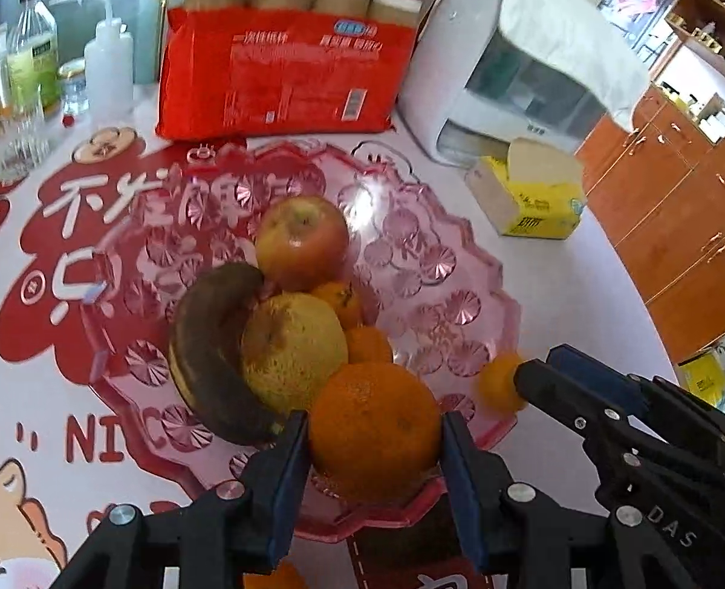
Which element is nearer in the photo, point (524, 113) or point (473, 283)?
point (473, 283)

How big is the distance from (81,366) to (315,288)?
0.579ft

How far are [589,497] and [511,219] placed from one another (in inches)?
11.91

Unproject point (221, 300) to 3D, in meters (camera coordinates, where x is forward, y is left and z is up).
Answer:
(0.211, 0.084, -0.002)

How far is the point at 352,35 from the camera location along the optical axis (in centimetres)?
32.1

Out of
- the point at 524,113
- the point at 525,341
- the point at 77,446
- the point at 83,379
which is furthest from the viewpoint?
the point at 524,113

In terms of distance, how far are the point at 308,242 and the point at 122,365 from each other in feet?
0.447

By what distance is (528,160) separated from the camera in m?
0.401

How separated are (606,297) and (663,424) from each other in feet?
1.178

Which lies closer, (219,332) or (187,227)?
(219,332)

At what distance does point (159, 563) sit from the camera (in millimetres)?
58

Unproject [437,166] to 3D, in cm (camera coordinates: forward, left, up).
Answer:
(45.9, -9.6, 16.8)

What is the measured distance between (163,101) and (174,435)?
0.330m

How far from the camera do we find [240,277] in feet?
0.765

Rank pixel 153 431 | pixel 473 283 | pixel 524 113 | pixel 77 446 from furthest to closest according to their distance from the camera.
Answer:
pixel 524 113 > pixel 473 283 > pixel 77 446 > pixel 153 431

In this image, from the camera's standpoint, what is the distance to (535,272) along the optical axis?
0.401 meters

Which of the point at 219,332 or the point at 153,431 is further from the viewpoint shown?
the point at 219,332

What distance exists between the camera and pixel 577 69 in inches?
12.28

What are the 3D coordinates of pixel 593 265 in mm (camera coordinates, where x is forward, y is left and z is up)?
(465, -334, 49)

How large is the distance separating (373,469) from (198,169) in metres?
0.236

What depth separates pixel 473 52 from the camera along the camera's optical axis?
12.94 inches

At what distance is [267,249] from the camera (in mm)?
239

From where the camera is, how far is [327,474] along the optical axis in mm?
100
